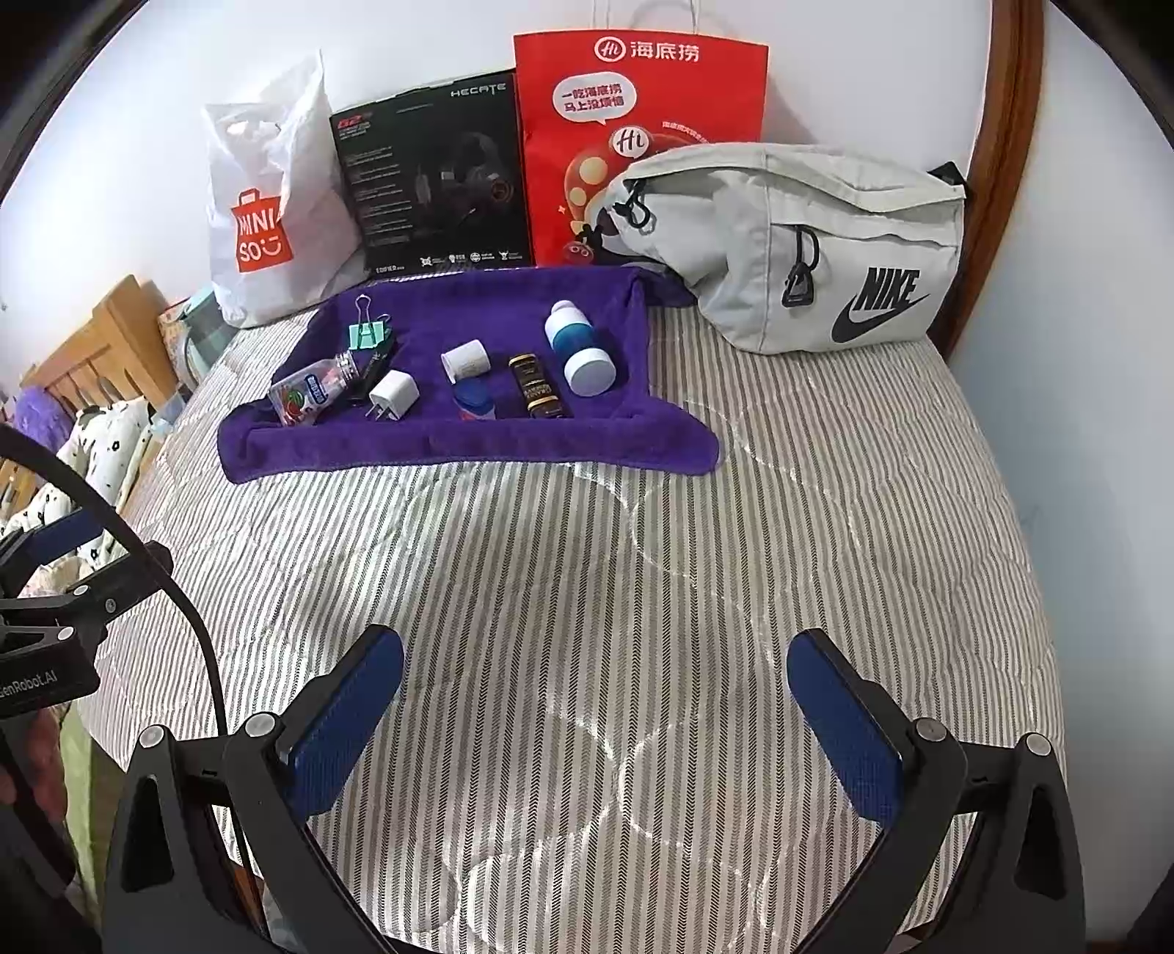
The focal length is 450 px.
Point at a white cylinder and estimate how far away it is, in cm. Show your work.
Position in the image: (467, 359)
Edges: (444, 370), (487, 353)
Apparent size = sqrt((487 - 444)^2 + (370 - 353)^2) = 46 px
Real size: about 3.6 cm
Distance from the camera = focal length * real size / apparent size = 450 * 3.6 / 46 = 35.2 cm
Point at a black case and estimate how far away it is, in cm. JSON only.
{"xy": [430, 160], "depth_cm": 35.0}
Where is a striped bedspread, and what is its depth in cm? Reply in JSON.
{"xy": [593, 763], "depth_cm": 20.2}
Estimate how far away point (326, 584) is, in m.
0.260
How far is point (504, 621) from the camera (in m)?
0.246
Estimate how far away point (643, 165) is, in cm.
29.3
